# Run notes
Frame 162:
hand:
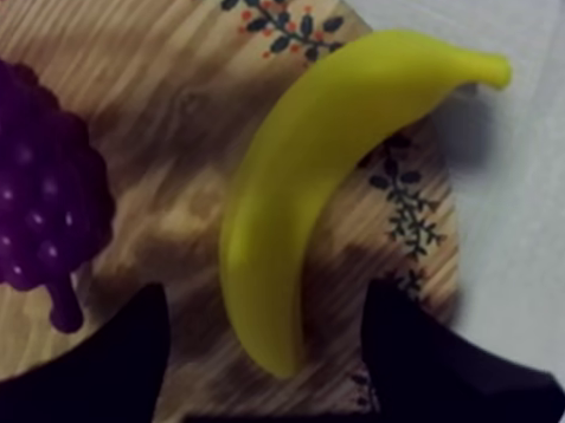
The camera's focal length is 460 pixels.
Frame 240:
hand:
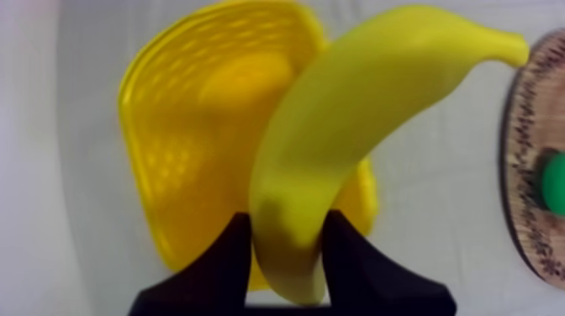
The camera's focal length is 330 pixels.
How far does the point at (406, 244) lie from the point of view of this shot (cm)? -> Approx. 32.4 cm
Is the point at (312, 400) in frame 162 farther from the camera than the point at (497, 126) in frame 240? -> No
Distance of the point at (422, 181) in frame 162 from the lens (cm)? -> Approx. 18.2 cm
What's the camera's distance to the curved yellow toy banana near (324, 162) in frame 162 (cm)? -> Approx. 16.2 cm
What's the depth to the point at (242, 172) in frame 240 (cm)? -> Approx. 35.1 cm
